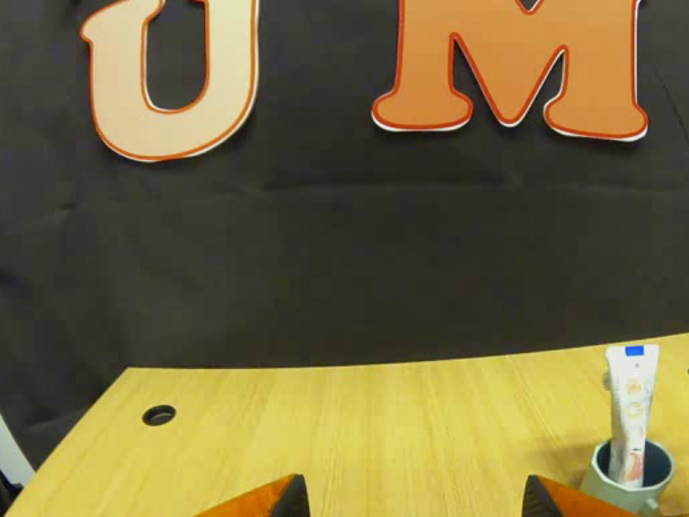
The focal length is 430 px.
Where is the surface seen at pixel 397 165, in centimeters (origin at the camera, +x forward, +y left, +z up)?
(55.0, -6.7, 14.0)

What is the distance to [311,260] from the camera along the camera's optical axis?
61.2cm

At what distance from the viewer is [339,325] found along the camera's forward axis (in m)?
0.655

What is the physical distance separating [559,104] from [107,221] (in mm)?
681

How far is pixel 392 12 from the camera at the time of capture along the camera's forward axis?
46.6cm

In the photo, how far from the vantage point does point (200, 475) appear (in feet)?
1.590

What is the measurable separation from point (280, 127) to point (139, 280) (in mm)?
347

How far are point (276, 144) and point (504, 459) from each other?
1.824 feet

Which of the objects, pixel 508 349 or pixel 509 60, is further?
pixel 508 349

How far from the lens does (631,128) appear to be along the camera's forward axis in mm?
488

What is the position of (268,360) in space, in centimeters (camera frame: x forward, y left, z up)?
(69.9, 13.3, -19.3)

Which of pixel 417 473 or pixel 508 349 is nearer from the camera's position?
pixel 417 473

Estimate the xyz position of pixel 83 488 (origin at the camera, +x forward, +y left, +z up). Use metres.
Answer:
(0.438, 0.394, -0.346)

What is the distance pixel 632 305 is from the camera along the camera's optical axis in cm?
61.4

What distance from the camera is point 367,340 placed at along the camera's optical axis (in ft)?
2.180

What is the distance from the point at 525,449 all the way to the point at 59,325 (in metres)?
0.816

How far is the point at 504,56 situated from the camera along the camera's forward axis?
1.546 ft

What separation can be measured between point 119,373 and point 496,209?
2.402 ft

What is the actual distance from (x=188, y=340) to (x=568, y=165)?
66.6 cm

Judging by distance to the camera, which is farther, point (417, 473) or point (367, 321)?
point (367, 321)

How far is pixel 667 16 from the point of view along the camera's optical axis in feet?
1.324
